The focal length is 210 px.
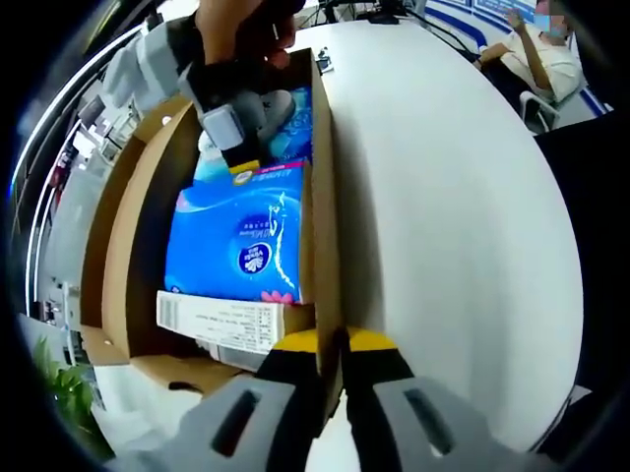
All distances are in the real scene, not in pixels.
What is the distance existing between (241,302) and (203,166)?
136 millimetres

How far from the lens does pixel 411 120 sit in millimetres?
203

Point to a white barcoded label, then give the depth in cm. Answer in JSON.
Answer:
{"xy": [227, 319], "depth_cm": 10.0}

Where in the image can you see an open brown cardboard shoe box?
(325, 197)

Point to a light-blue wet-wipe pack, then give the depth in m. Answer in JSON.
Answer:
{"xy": [291, 118], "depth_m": 0.153}

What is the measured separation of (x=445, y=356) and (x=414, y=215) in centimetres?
12.1

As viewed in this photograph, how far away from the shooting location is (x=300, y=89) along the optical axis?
16.8 cm

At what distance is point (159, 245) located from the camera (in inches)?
5.35

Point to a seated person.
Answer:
(542, 49)

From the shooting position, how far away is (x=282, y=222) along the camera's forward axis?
113 mm

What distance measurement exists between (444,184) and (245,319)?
19.4 cm

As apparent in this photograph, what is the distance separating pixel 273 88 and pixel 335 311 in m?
0.228

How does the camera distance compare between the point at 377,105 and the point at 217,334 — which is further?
the point at 377,105

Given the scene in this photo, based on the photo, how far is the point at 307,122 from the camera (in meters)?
0.149

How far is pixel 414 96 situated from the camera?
0.217m

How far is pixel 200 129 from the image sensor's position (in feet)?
0.594

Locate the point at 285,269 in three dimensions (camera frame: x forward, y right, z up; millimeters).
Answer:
(105, -22, -16)

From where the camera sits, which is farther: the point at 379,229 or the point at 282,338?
the point at 379,229

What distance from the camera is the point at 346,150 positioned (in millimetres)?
203

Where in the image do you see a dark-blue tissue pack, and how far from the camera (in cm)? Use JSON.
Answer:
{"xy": [236, 246], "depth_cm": 11.4}

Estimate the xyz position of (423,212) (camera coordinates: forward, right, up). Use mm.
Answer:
(166, 83, 23)

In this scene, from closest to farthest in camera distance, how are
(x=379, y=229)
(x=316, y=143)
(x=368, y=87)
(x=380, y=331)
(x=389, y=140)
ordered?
(x=316, y=143) < (x=380, y=331) < (x=379, y=229) < (x=389, y=140) < (x=368, y=87)

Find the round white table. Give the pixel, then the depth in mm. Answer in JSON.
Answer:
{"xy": [453, 216], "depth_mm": 160}
